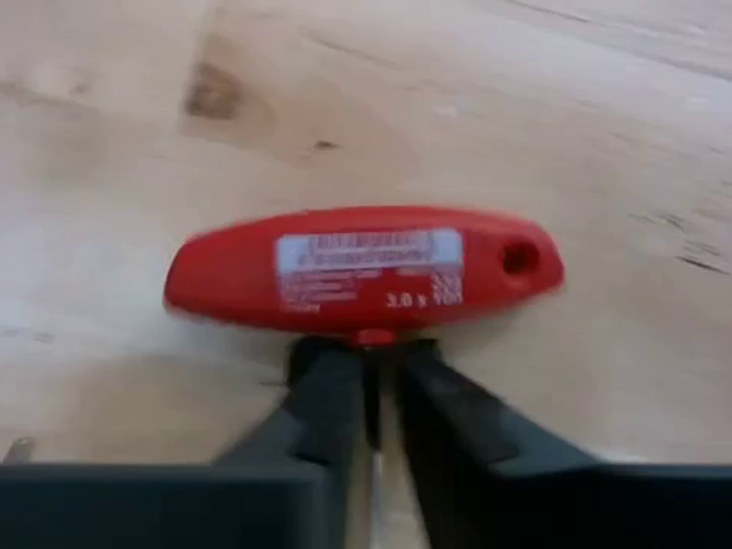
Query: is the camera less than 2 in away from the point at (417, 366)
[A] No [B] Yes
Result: [A] No
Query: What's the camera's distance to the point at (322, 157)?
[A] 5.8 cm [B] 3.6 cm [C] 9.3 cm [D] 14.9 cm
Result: [C] 9.3 cm
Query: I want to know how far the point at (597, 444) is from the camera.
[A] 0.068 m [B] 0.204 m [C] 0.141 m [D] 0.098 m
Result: [D] 0.098 m
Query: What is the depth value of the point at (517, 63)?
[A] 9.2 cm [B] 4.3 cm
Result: [A] 9.2 cm
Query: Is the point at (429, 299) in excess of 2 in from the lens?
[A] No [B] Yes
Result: [B] Yes
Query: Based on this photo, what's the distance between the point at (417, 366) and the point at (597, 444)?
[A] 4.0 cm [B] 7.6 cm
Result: [A] 4.0 cm
